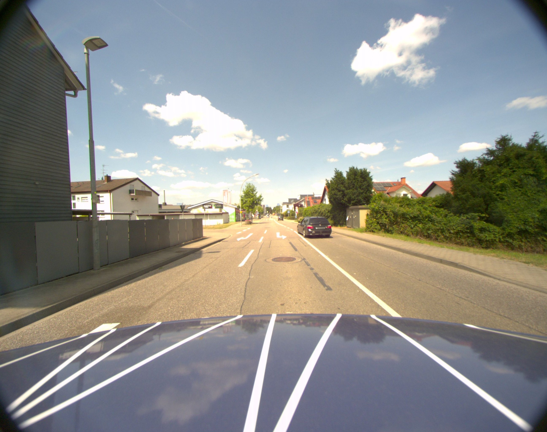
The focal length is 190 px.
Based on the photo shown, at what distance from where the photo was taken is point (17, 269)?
4.05 metres

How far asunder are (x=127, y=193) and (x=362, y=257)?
47499mm

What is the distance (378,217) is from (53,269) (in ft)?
52.3

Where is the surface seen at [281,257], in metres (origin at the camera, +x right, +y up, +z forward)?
(0.28, -1.59, 7.74)

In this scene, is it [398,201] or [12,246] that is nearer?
[12,246]

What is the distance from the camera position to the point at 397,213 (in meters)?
13.4

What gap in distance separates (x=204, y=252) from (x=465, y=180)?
19.1 metres

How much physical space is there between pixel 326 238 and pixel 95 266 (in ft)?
39.8

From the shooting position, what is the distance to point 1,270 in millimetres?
3805

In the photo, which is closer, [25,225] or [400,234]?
[25,225]

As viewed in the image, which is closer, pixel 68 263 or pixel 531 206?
pixel 68 263

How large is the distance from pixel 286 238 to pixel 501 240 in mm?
13849

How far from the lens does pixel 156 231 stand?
28.8ft

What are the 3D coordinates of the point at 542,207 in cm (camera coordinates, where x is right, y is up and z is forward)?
(1612, 66, 1156)

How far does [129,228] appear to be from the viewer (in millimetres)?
7126

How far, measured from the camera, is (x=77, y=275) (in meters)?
5.27

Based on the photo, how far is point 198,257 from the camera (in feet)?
28.1

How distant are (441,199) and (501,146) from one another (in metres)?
4.93

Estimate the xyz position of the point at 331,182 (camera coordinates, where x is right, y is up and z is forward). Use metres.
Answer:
(6.35, 4.03, 21.66)

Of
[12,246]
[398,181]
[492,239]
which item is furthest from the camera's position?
[398,181]

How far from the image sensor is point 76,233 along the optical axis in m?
5.25

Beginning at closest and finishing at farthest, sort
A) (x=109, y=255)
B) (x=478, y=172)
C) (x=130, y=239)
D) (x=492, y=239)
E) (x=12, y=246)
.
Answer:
1. (x=12, y=246)
2. (x=109, y=255)
3. (x=130, y=239)
4. (x=492, y=239)
5. (x=478, y=172)

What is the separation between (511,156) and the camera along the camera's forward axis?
12979 mm
